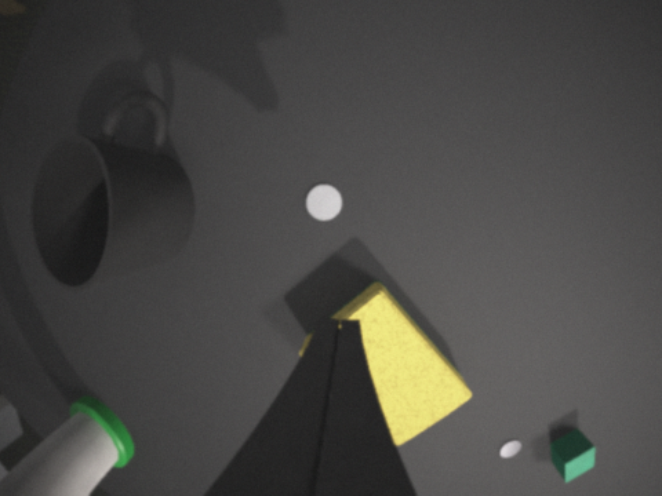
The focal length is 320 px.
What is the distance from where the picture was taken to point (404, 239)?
206mm

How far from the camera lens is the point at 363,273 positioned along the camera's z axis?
21.2cm

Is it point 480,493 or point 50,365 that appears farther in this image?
point 50,365

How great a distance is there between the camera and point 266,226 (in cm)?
21.5

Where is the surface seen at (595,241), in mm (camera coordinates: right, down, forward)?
(207, -5, 189)

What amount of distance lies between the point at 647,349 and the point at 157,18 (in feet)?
1.85

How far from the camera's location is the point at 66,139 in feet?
0.44

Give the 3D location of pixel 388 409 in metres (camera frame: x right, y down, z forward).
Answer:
(0.036, 0.108, 0.189)

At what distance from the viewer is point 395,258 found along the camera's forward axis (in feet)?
0.68

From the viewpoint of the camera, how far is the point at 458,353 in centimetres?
21.2

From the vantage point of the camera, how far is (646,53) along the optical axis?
0.508 feet

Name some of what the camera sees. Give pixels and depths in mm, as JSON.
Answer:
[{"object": "cube", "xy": [573, 455], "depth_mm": 184}, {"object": "sponge", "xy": [403, 363], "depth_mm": 184}, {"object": "coin", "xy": [323, 201], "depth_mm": 207}]

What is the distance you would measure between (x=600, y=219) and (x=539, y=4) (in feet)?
0.62

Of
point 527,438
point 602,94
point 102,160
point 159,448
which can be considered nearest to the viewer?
point 102,160

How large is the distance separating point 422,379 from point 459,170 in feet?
0.46

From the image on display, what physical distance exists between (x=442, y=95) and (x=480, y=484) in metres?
0.35

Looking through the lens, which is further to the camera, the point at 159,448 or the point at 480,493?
the point at 159,448

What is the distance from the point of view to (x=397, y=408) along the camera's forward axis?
0.619 feet
